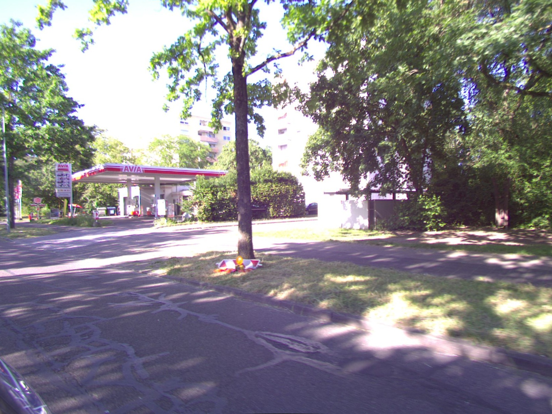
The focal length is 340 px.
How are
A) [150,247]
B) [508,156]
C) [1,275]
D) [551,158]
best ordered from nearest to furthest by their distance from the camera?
1. [1,275]
2. [150,247]
3. [551,158]
4. [508,156]

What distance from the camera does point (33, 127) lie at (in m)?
26.0

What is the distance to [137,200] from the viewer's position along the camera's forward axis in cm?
5456

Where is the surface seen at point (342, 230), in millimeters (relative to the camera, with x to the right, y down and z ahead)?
(3568, 1219, 18493)

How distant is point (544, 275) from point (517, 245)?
5197mm

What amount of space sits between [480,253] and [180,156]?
6879 centimetres

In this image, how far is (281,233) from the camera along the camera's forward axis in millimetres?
16752

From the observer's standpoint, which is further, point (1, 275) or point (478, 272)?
point (1, 275)

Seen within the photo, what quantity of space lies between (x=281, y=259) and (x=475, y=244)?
711 cm

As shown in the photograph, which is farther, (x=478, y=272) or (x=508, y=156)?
(x=508, y=156)

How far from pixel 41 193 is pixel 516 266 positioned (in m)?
63.9

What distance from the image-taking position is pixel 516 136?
21092 millimetres

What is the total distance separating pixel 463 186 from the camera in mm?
18807

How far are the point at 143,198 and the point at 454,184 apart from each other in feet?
145

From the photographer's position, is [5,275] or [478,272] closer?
[478,272]

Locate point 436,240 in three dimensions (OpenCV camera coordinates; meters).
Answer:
(6.09, 1.25, 12.90)

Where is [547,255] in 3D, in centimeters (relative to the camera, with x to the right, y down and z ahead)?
(667, 115, 828)

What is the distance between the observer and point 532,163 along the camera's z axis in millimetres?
18431

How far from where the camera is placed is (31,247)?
655 inches

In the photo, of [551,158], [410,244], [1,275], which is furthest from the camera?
[551,158]

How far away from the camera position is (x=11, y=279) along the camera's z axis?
8203mm

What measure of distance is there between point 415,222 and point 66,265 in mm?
13783

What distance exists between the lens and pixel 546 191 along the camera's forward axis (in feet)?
54.7
